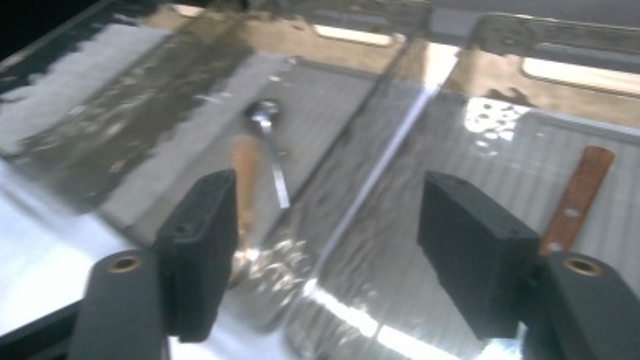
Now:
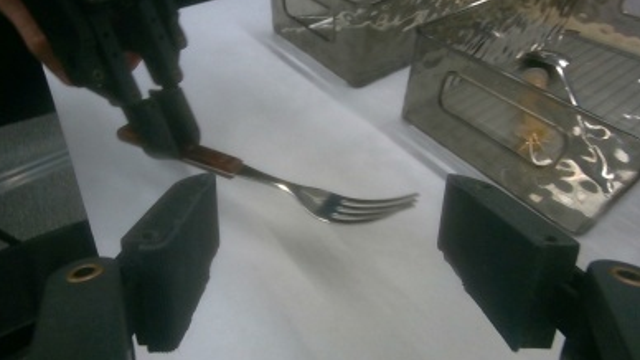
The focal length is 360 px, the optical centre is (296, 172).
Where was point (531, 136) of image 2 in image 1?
hidden
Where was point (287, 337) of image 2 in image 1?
out of view
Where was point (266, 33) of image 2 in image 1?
out of view
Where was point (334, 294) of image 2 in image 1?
out of view
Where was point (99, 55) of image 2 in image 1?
out of view
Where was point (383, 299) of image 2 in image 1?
out of view
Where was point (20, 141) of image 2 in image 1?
out of view
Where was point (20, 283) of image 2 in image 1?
out of view
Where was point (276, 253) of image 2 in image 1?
out of view
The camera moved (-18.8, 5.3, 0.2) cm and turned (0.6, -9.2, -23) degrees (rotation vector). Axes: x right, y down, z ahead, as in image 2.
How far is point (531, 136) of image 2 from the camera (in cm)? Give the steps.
In image 1: hidden, so can't triangulate
Depth ≈ 20.9 cm
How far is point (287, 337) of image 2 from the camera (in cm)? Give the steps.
In image 1: out of view, so can't triangulate
Depth ≈ 18.4 cm
